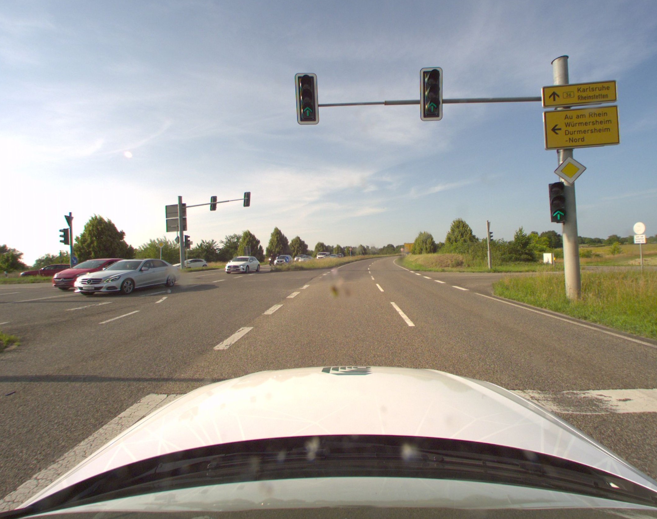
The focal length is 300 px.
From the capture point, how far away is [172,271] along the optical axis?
1574 centimetres

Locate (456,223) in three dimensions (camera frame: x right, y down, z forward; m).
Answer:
(19.37, -5.42, 43.99)

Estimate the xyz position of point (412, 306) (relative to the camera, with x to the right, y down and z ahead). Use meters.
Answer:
(2.45, 1.34, 8.54)

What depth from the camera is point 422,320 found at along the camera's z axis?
21.7 feet

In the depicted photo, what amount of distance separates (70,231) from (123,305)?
56.9 ft

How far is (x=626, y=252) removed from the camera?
2170 inches

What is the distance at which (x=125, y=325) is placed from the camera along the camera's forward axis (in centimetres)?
687

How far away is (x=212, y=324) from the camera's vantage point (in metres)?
6.84

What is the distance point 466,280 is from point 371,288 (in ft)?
22.4

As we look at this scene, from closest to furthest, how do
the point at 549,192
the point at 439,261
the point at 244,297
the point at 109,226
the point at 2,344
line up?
the point at 2,344
the point at 549,192
the point at 244,297
the point at 439,261
the point at 109,226

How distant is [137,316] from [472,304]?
9.33m

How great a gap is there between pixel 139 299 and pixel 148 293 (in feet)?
6.57

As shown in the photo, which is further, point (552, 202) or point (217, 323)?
point (552, 202)

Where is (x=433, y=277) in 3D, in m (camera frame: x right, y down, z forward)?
(6.98, 1.15, 19.45)

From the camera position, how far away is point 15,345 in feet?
18.2

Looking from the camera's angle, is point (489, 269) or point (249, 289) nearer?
point (249, 289)

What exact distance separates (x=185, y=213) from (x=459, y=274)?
25749 millimetres

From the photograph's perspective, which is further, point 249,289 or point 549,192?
point 249,289

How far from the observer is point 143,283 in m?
13.7

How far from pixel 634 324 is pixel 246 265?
24018 millimetres

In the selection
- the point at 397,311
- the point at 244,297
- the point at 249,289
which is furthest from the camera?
the point at 249,289

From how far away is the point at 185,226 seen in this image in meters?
30.1

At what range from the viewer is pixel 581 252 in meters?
51.8
